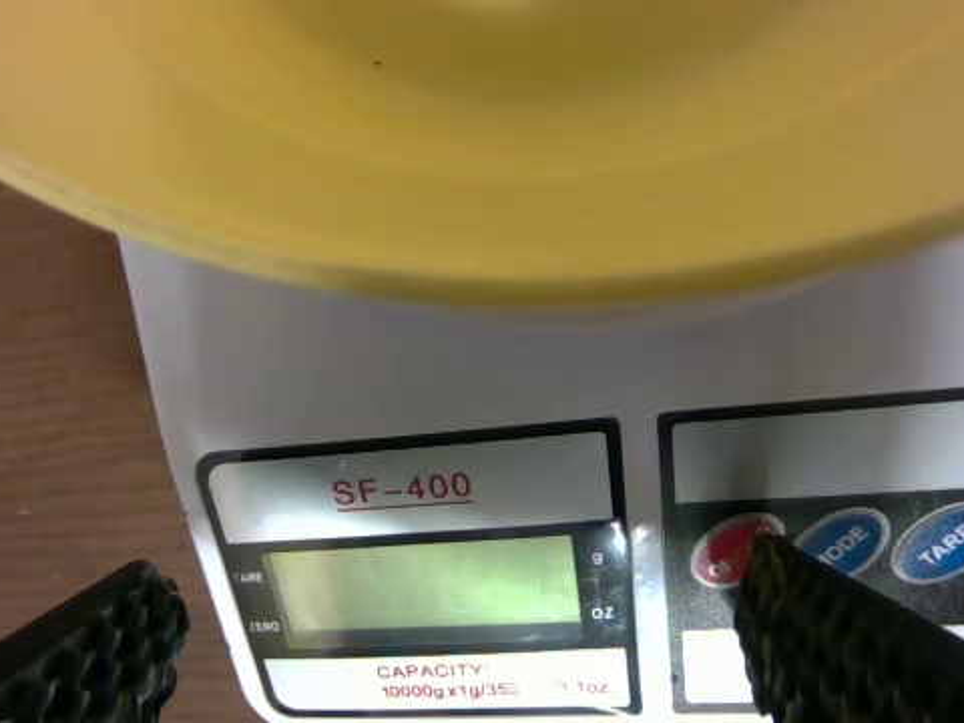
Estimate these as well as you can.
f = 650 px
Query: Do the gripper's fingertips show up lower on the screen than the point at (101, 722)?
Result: No.
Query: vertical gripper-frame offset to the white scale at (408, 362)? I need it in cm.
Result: 3.0 up
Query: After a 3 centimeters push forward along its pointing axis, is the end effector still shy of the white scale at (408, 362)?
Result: No.
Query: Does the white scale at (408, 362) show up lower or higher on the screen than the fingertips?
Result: Higher.
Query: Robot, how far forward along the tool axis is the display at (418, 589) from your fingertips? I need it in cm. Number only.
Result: 1.1
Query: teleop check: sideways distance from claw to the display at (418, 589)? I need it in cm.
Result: 0.5 to the left
